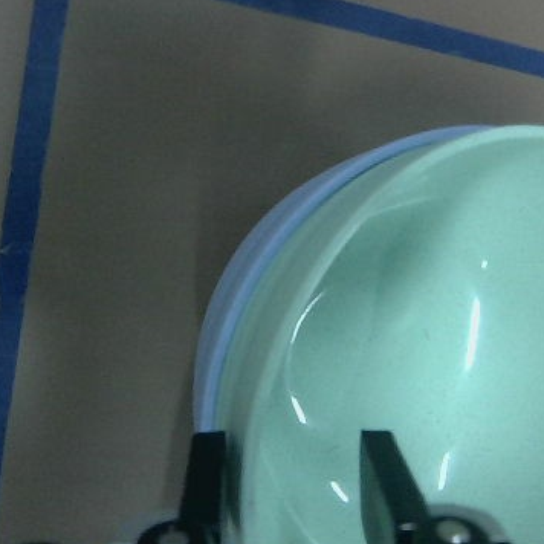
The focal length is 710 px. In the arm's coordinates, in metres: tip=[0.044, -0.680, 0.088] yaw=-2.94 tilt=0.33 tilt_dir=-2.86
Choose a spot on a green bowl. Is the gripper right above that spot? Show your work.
Green bowl: pixel (482, 303)
Going straight down, the gripper lands at: (194, 370)
Offset right in the image: about 0.098 m
Offset up in the image: about 0.019 m
Image right, in the arm's axes = (cos(yaw), sin(yaw)) = (cos(-2.94), sin(-2.94)) = (-0.980, -0.200)
Image up, in the arm's axes = (-sin(yaw), cos(yaw)) = (0.200, -0.980)
Move = offset right * image right + offset up * image up = 0.098 * (-0.980, -0.200) + 0.019 * (0.200, -0.980) = (-0.092, -0.038) m
Goal = tip + move = (0.044, -0.680) + (-0.092, -0.038) = (-0.048, -0.718) m
Distance to move = sqrt((-0.092)^2 + (-0.038)^2) = 0.100 m
Lined up (within 0.02 m)? 0.100 >= 0.02, so no
